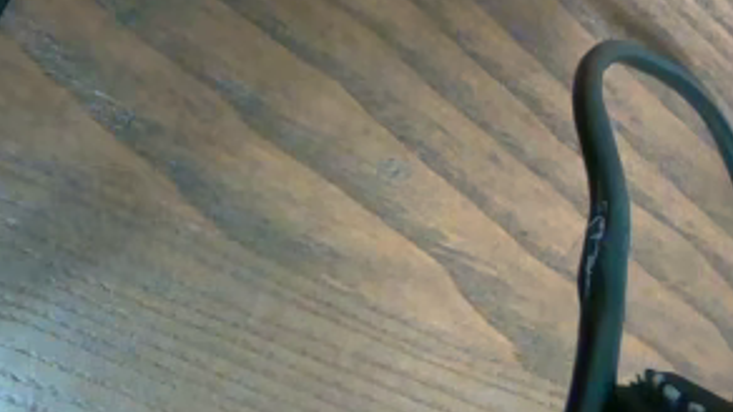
**how far away is the surface at (350,254) from the camera in this shot**
17.5 cm

**The surface at (681,214) or the surface at (430,13): which one is farther away from the camera?**
the surface at (681,214)

**I need the actual distance from the surface at (387,94) to the surface at (430,13), not the on-screen one.**
1.9 cm

**Checking: how far is the surface at (613,81) from my camera right now?**
19.7 cm

**Tell me how far into the scene the surface at (387,94) sits, measured from the camera.**
16.9 cm

**Measure the surface at (483,237) to the surface at (561,6), straight line.**
5.3 cm

**The surface at (561,6) is how far from the camera?**
18.4 cm

